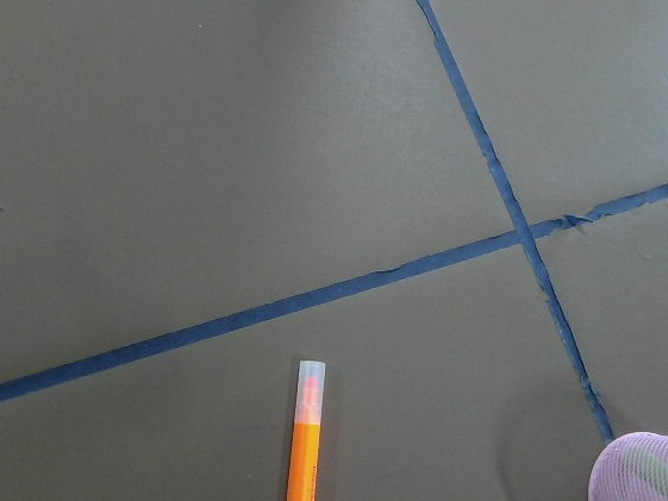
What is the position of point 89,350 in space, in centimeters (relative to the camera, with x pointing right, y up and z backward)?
(-14.5, -5.9, -33.1)

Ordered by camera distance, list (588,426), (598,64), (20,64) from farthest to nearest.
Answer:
(598,64) > (20,64) > (588,426)

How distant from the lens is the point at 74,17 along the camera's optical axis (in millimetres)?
389

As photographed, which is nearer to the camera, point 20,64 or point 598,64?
point 20,64

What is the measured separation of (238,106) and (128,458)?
9.20 inches

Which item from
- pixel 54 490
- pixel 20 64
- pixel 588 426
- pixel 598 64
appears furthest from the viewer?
pixel 598 64

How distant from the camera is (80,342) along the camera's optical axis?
33.2 centimetres

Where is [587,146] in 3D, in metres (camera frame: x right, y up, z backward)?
(0.187, 0.077, -0.405)

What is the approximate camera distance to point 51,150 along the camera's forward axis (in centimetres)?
36.1

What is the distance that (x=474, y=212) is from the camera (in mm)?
381

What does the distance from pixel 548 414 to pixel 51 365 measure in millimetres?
303

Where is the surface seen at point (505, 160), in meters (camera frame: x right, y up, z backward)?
(0.123, 0.065, -0.395)

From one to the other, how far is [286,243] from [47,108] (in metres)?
0.183

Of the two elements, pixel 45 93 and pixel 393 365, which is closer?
pixel 393 365

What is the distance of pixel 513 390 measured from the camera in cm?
35.1

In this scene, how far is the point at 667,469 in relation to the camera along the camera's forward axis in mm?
294

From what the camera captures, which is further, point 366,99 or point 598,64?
point 598,64

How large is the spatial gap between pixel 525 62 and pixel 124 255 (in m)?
0.322

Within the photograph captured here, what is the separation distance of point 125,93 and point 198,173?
77 millimetres

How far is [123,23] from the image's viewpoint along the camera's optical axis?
39.2 centimetres

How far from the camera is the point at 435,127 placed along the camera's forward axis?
1.298 ft

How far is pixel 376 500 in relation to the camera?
12.84 inches

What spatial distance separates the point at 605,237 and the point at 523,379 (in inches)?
4.71
